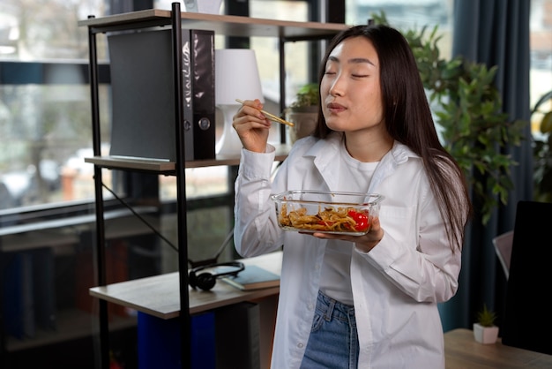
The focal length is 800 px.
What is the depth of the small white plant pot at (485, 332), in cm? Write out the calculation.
Opposite edges: (473, 333), (498, 333)
Physical size ≈ 6.6 cm
Size in the image = 498 - 473 = 25 px
Distance from the camera = focal length * physical size / size in the image = 800 * 6.6 / 25 = 211.2 cm
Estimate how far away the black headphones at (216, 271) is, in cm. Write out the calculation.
Opposite edges: (188, 279), (244, 269)
Physical size ≈ 15.5 cm
Size in the image = sqrt((244 - 188)^2 + (279 - 269)^2) = 57 px
Distance from the camera = focal length * physical size / size in the image = 800 * 15.5 / 57 = 217.5 cm
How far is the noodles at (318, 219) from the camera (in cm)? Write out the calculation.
Opposite edges: (278, 217), (369, 220)
Physical size ≈ 16.7 cm
Size in the image = sqrt((369 - 278)^2 + (220 - 217)^2) = 91 px
Distance from the camera = focal length * physical size / size in the image = 800 * 16.7 / 91 = 146.8 cm
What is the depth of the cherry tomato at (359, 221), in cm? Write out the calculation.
Opposite edges: (358, 210), (358, 232)
Physical size ≈ 3.8 cm
Size in the image = 232 - 210 = 22 px
Distance from the camera = focal length * physical size / size in the image = 800 * 3.8 / 22 = 138.2 cm
